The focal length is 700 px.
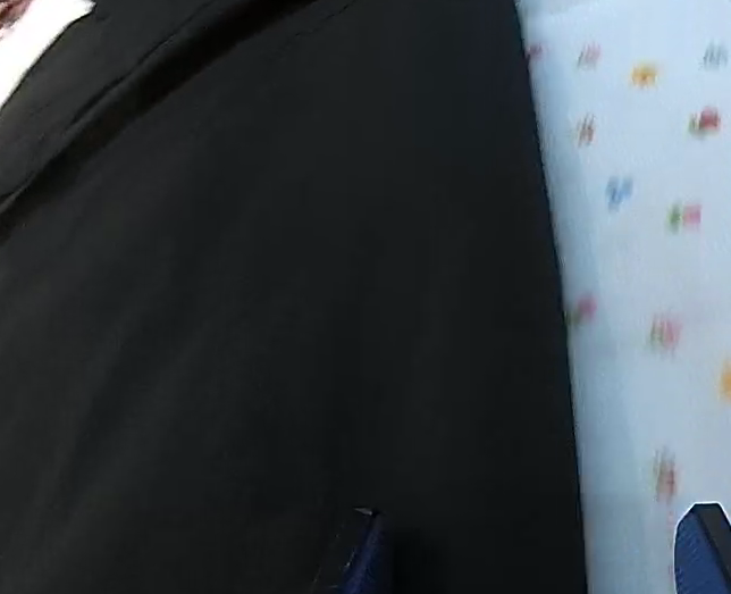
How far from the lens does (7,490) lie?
252mm

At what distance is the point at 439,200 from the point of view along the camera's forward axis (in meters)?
0.185

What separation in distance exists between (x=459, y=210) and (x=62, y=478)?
0.536 feet

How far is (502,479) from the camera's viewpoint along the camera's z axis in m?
0.132

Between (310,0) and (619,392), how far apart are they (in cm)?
25.3

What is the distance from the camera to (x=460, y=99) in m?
0.203

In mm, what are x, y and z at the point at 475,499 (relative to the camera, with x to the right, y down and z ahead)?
(21, 40, 133)

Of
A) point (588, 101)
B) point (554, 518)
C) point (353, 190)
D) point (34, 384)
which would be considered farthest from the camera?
point (34, 384)

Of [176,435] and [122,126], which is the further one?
[122,126]

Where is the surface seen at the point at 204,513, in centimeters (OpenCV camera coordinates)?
(-4.4, 5.5, 17.4)

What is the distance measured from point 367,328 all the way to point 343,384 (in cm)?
1.5

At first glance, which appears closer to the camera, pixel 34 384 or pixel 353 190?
pixel 353 190

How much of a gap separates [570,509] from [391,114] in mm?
144

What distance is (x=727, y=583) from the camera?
0.082 meters

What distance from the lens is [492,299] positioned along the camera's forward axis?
0.513 ft

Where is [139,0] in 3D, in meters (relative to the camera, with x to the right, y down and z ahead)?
(-0.200, -0.245, 0.532)

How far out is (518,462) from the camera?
132 mm

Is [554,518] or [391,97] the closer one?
[554,518]

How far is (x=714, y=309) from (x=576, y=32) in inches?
4.07

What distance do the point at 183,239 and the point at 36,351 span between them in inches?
4.02

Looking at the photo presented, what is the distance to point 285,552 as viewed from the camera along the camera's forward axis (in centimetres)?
15.3

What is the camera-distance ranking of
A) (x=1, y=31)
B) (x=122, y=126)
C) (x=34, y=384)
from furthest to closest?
1. (x=1, y=31)
2. (x=122, y=126)
3. (x=34, y=384)

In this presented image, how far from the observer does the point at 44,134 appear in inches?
17.17
